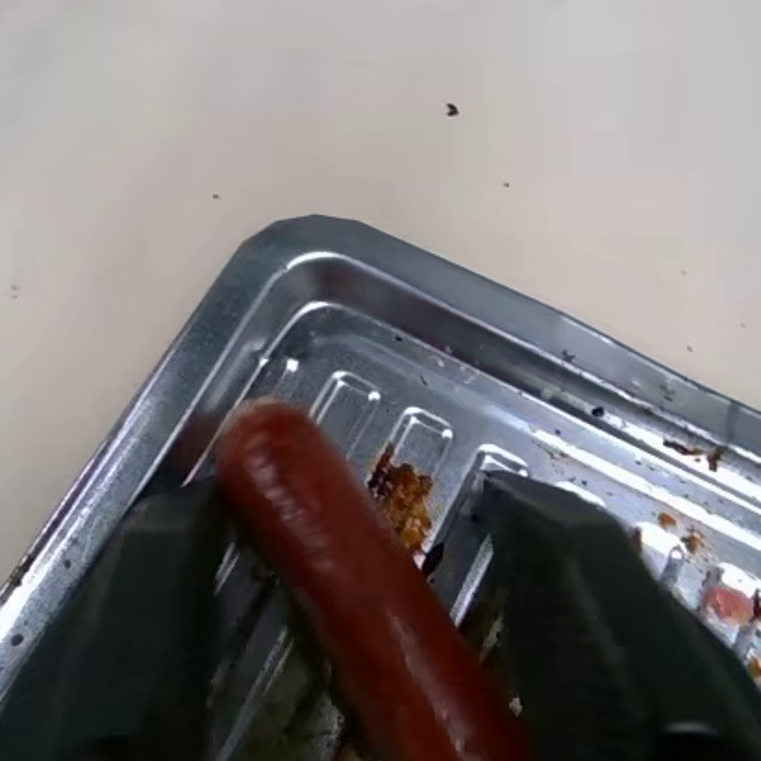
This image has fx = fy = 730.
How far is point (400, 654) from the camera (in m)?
0.083
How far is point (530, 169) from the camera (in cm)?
14.1
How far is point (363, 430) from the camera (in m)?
0.113
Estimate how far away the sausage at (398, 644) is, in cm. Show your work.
Real size ≈ 1.5 cm
Opposite edges: (339, 678), (449, 617)
Apparent size = sqrt((449 - 339)^2 + (678 - 617)^2) = 126 px
Distance = focal length * real size / apparent size = 730 * 1.5 / 126 = 8.7 cm
